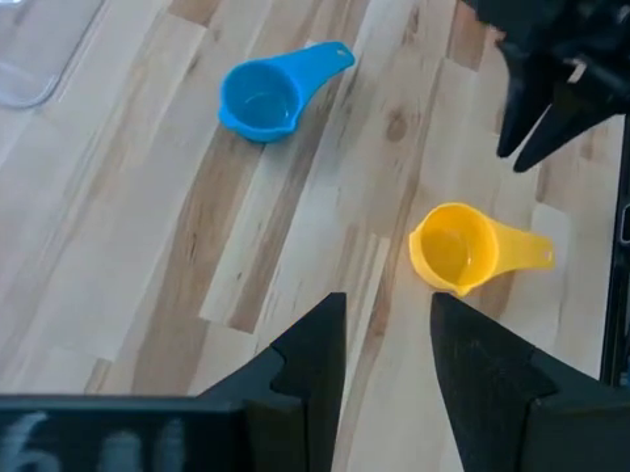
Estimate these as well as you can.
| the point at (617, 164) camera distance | 0.433 m |
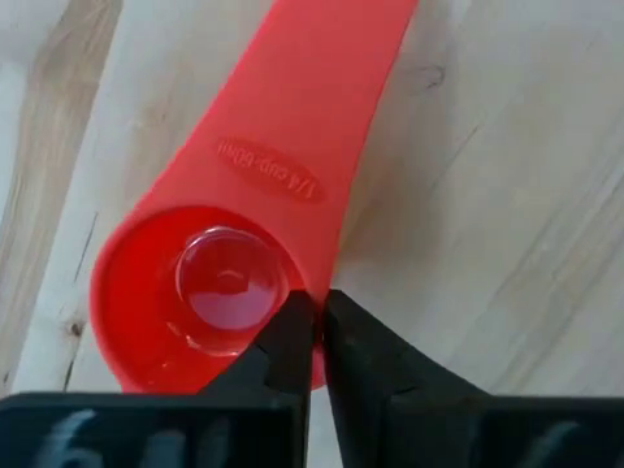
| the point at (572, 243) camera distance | 0.124 m |
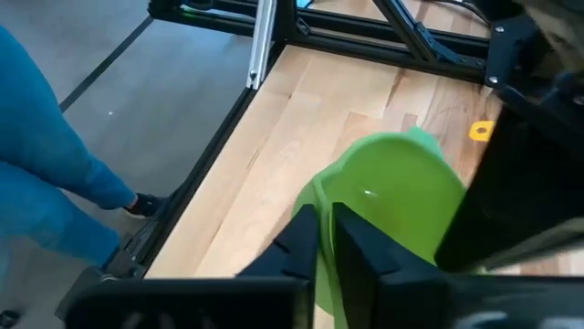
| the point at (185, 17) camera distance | 0.542 m |
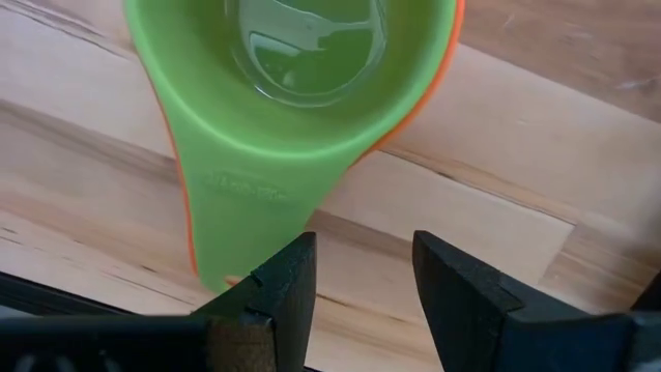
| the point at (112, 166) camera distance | 0.158 m |
